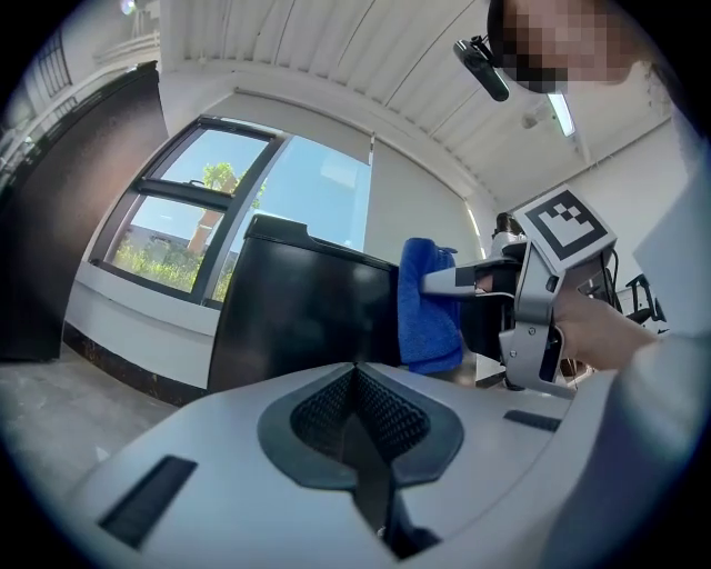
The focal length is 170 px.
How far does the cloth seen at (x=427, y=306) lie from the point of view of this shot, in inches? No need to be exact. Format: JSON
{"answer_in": 7}

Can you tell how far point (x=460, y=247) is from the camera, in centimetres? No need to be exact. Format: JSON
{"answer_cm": 179}

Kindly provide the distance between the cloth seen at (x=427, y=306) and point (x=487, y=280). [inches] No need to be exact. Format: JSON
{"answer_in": 3}

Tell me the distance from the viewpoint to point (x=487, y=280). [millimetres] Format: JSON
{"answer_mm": 129}

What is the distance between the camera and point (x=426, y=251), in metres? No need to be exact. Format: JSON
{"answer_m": 0.19}

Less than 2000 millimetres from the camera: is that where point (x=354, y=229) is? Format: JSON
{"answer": true}

